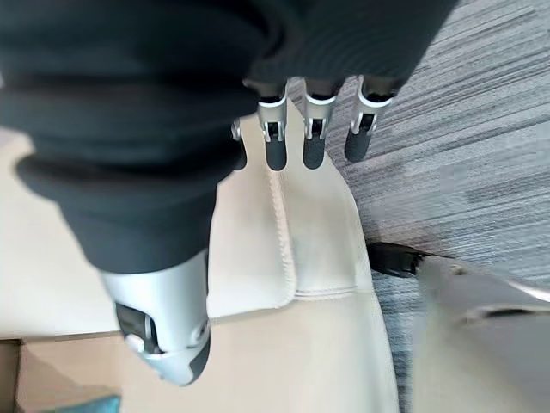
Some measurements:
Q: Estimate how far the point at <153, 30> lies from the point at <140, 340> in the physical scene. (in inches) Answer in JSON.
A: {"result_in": 3.4}
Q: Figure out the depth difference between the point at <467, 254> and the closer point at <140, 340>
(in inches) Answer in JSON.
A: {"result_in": 18.0}
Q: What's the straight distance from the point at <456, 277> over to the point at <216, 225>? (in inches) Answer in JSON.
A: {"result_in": 11.4}
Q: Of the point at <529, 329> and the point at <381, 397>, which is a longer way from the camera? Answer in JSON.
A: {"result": "point at <381, 397>"}
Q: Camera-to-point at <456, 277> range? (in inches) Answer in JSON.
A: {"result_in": 12.3}
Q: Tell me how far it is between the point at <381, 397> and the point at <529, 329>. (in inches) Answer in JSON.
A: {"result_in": 7.0}
